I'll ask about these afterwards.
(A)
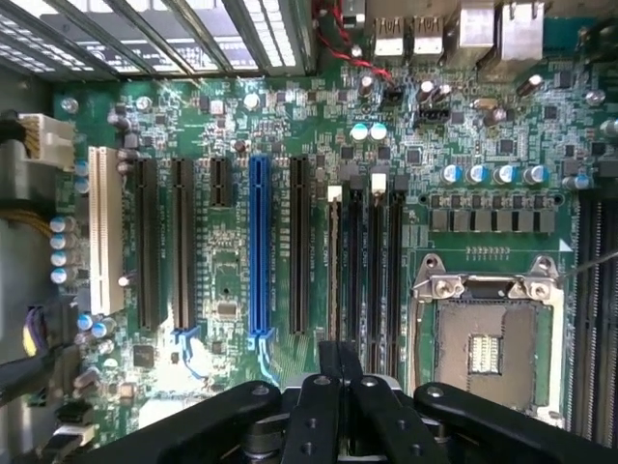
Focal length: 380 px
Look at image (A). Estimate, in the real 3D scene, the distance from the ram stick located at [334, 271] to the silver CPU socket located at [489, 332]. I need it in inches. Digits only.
3.3
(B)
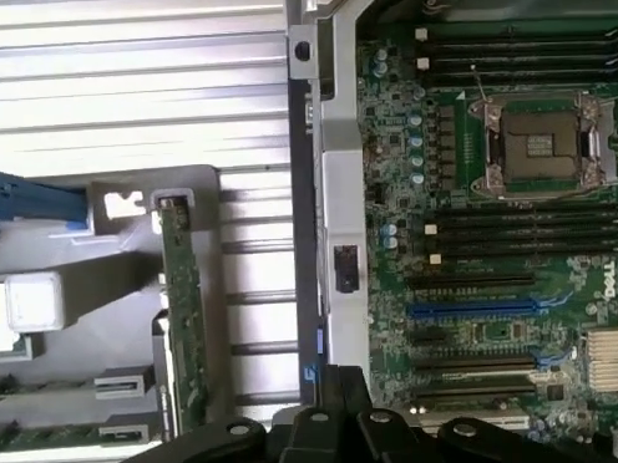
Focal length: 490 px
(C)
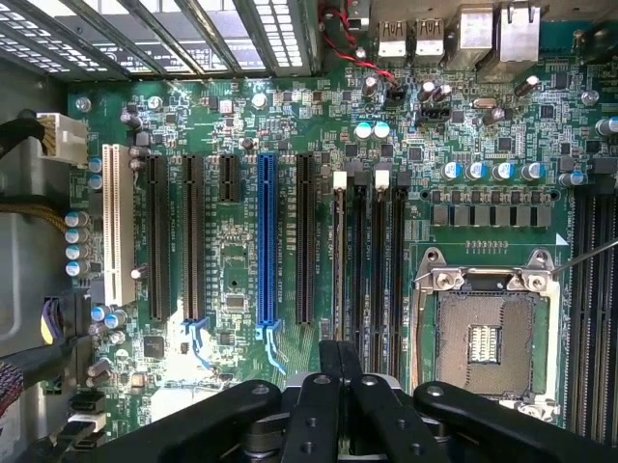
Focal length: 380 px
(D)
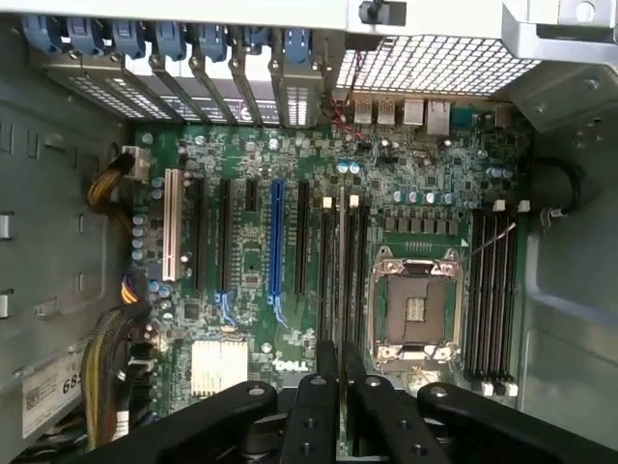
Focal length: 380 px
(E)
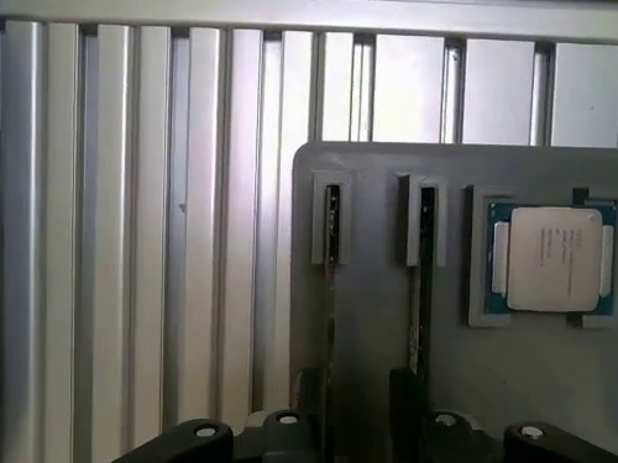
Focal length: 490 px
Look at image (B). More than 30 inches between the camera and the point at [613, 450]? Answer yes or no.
No.
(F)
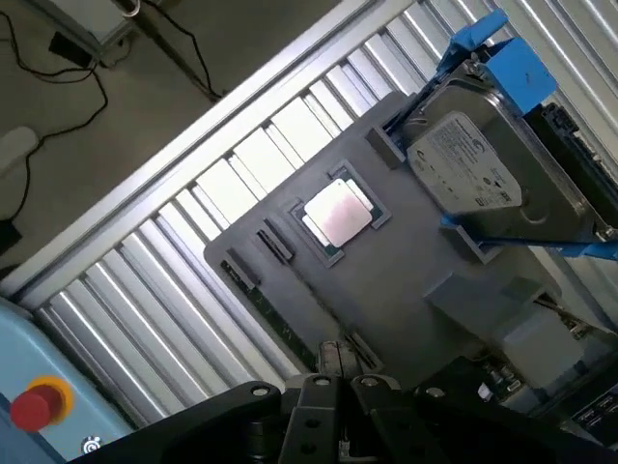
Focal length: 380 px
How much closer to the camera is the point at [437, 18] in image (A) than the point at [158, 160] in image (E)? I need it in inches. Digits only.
1.8
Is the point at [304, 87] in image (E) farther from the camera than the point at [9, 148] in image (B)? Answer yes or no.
No.
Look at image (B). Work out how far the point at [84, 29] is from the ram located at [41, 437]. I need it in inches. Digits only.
12.3
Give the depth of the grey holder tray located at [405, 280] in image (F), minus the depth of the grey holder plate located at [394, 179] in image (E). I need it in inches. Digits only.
3.9
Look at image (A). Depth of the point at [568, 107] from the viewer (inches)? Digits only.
7.3
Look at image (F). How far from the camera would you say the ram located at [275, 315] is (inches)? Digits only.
11.8
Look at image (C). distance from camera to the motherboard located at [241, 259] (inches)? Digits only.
8.3
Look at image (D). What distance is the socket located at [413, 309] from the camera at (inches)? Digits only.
12.3
